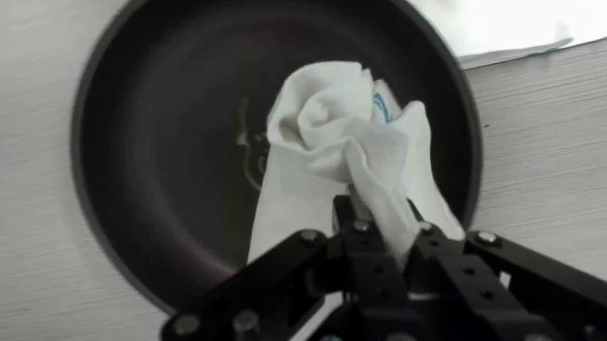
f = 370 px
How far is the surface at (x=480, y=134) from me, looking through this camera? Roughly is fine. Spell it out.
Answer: Twenty-seven centimetres.
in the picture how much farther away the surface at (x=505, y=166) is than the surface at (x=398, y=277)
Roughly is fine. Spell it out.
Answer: Twenty-three centimetres.
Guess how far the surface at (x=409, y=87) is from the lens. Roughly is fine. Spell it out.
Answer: Twenty-nine centimetres.
